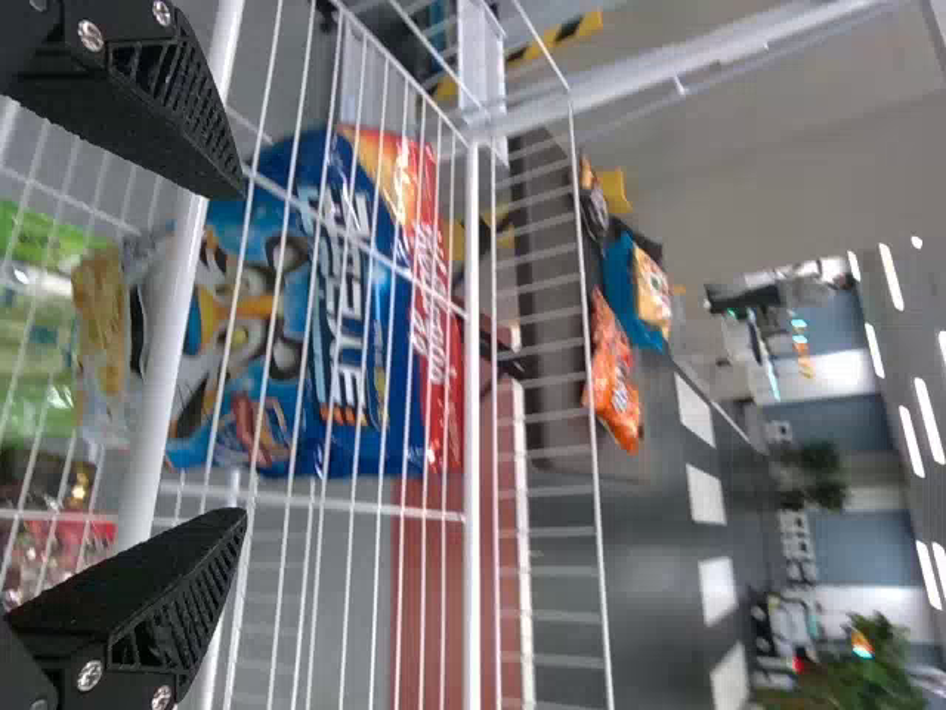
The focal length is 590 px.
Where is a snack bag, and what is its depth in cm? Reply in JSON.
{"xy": [615, 395], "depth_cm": 121.8}
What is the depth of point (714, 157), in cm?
154.2
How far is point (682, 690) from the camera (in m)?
3.965
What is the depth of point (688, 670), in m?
4.114
